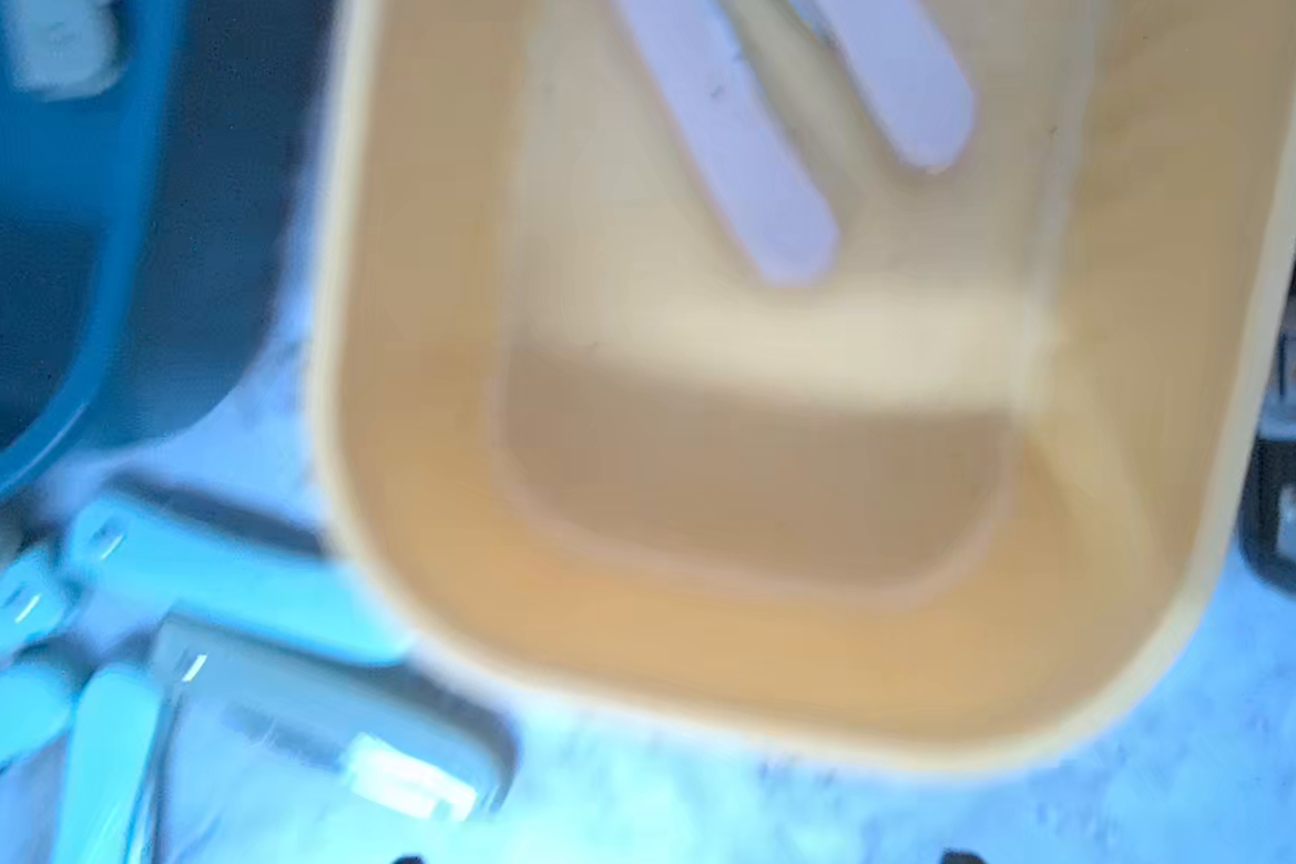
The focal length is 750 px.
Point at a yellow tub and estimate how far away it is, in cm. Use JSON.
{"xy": [848, 518], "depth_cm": 19.2}
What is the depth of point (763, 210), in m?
0.176
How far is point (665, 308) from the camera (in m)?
0.189
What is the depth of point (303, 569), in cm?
19.3
